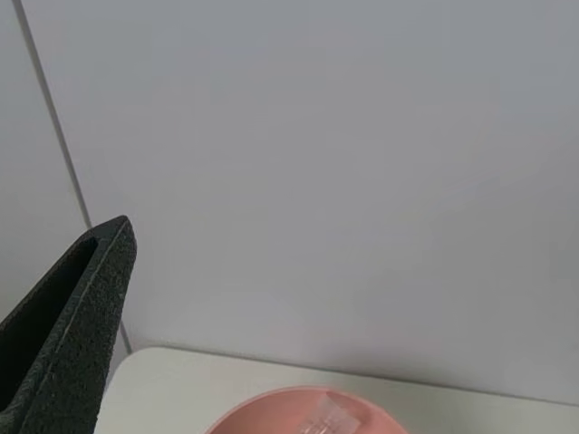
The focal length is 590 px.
Q: What distance is the spot at pixel [523, 361] from the camera at? Use centimetres. Roughly is fine.
A: 43 cm
Q: What's nearer the camera in this picture, the spot at pixel [371, 151] or the spot at pixel [378, 24]?
A: The spot at pixel [378, 24]
Q: Report the depth value at the spot at pixel [483, 6]. Use centimetres. Roughly is fine.
A: 26 cm
Q: Which has the larger depth value, the spot at pixel [488, 6] or the spot at pixel [407, 248]?
A: The spot at pixel [407, 248]
Q: In this picture, how far from the camera is the spot at pixel [282, 287]? Use centimetres. Roughly is fine.
A: 42 cm
Q: Please compute the straight-line distance between the spot at pixel [488, 6] and the spot at pixel [407, 248]. Use centimetres. Roughly is fine.
A: 16 cm
Q: How distant is the spot at pixel [483, 6] from the spot at pixel [378, 24]? Use centimetres. Roughly is fine.
A: 5 cm
